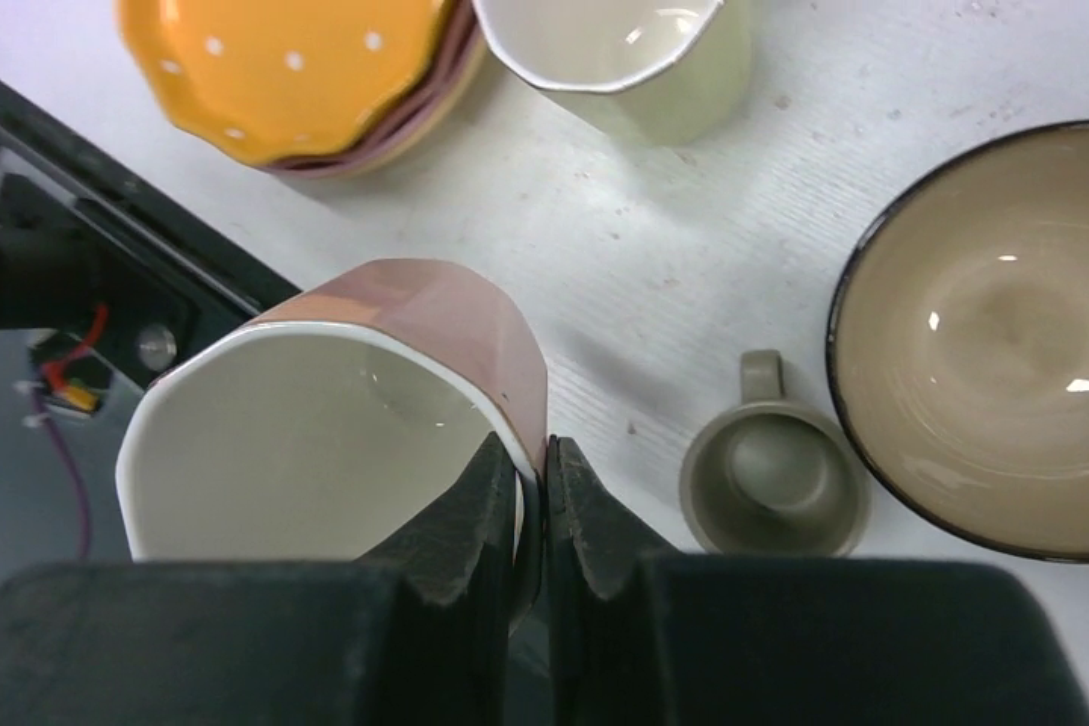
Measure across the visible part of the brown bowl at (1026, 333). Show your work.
Actual span ≈ 12.4 cm
Opposite edges: (1008, 138), (1008, 551)
Span in pixels = 551 − 138 = 413 px
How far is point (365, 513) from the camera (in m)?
0.184
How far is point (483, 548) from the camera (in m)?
0.081
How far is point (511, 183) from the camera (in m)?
0.322
